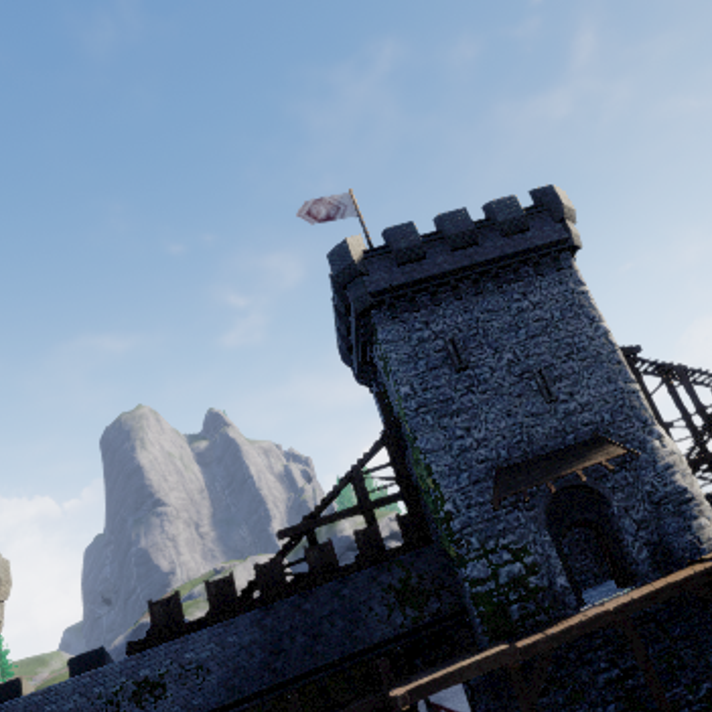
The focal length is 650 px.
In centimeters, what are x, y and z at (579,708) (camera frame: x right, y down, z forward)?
(763, 1171, 2200)

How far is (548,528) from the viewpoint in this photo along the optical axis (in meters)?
25.5

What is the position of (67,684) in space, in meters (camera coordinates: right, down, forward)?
(-9.55, 11.07, 24.40)

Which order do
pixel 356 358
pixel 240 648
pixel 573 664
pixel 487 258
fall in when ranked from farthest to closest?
pixel 356 358 → pixel 487 258 → pixel 240 648 → pixel 573 664

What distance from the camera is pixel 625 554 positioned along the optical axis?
25.0 metres

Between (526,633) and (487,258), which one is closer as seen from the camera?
(526,633)

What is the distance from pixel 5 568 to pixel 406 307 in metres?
22.8

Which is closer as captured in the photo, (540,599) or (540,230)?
(540,599)

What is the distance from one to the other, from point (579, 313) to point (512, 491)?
8.77m

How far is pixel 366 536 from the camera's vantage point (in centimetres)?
2767

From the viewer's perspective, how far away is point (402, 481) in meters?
30.6

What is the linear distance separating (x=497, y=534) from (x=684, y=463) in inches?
330

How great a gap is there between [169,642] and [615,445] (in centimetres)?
1819

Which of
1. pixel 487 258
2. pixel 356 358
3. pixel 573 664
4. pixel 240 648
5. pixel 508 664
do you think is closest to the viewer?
pixel 508 664

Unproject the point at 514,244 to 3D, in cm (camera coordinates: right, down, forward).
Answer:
(743, -517, 2879)

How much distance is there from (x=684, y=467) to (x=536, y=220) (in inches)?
493

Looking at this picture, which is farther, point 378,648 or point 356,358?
point 356,358

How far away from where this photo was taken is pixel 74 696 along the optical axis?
79.6 feet

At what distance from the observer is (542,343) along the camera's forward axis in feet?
90.2

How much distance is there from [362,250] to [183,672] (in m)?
17.5

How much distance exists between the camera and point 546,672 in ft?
67.3

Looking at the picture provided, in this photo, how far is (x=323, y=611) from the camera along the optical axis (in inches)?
1008

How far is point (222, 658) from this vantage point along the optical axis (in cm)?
2488
